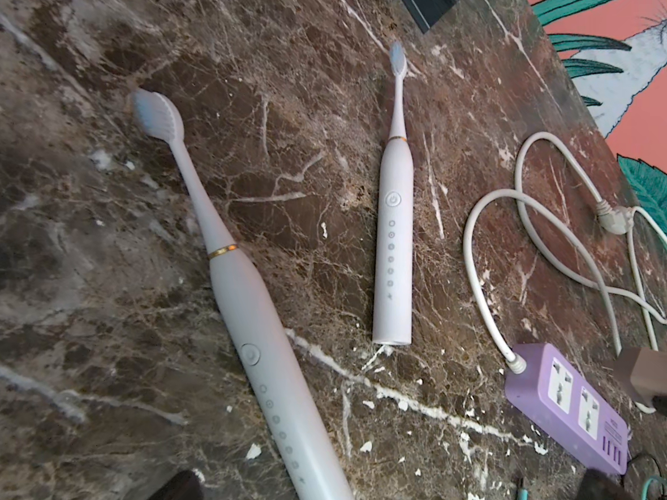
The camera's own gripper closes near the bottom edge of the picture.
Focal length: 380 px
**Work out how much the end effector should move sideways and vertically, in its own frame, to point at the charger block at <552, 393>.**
13.4 cm right and 13.2 cm down

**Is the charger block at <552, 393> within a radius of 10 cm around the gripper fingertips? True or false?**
false

